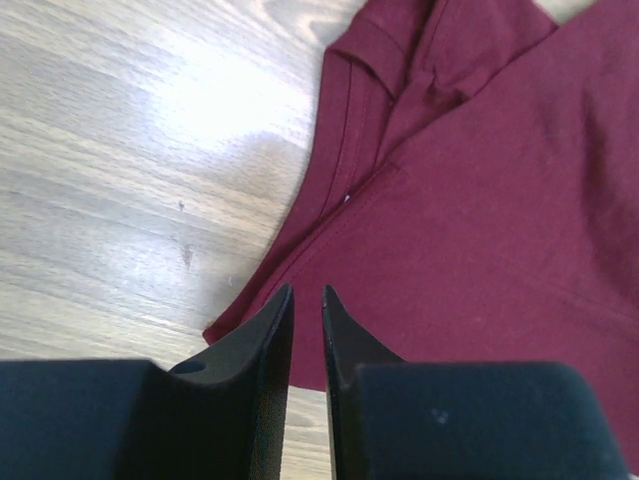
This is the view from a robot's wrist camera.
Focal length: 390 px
50 centimeters: is pixel (369,68) farther than that from the camera? Write 1 for yes and 0 for no.
=> 0
Where along the depth axis is pixel (163,21), counting from the camera? Tell me briefly.
=> 18.1 centimeters.
Check: pixel (261,435) nearer than 15 centimeters to camera? Write 1 for yes and 0 for no.
=> 1
How distant is pixel (375,51) from pixel (261,435)? Tell me briefly.
=> Roughly 18.3 centimeters.
What's the distance to pixel (375,51) from the camera position? Tell me briefly.
=> It's roughly 19.4 centimeters from the lens.
How far is pixel (137,148) from where the picture was taken? Tell me briefly.
=> 19.2 centimeters.
